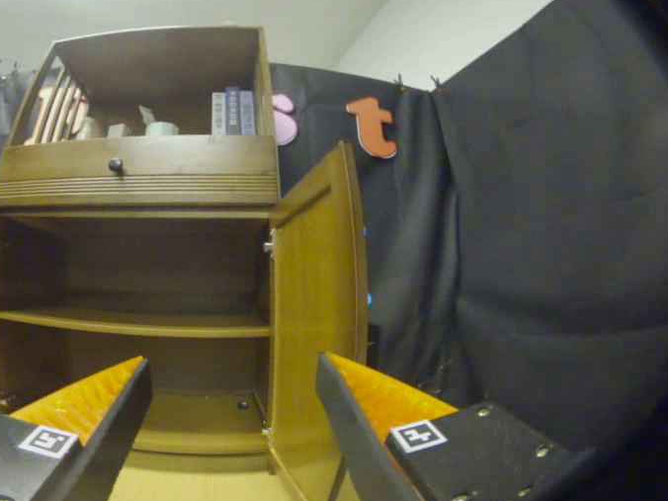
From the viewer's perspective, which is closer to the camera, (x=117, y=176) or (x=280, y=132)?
(x=117, y=176)

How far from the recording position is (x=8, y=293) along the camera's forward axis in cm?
36.5

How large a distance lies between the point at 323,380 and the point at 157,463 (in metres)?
0.565

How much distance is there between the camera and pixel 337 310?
0.952 ft

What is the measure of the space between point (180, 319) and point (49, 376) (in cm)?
41.5

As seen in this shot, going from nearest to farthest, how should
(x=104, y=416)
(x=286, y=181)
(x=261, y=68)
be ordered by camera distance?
(x=104, y=416) → (x=261, y=68) → (x=286, y=181)

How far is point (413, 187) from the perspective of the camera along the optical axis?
47.01 inches

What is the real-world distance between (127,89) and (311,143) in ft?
2.165

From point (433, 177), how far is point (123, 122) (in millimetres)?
1160

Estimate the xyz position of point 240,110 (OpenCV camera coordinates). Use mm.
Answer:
(-231, -433, 754)

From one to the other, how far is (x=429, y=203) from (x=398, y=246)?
9.25 inches

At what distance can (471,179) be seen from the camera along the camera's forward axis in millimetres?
1167

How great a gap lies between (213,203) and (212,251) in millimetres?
397

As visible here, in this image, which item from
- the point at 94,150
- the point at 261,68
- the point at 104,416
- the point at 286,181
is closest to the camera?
the point at 104,416

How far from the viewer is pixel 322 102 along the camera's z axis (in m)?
1.130

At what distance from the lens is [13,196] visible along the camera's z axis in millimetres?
315

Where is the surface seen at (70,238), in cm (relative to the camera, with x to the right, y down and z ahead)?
(-70.3, -2.6, 64.0)

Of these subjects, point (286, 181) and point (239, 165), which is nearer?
point (239, 165)

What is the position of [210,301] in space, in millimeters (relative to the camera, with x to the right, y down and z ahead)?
(-335, 168, 826)

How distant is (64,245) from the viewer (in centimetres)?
63.0

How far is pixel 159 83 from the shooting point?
731mm

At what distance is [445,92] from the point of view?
135.9 centimetres

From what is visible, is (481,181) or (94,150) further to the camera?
(481,181)
